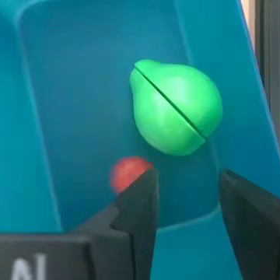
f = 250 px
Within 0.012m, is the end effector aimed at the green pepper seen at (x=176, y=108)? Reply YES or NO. NO
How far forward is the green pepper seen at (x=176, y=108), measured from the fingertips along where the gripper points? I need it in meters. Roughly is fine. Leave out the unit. 0.03
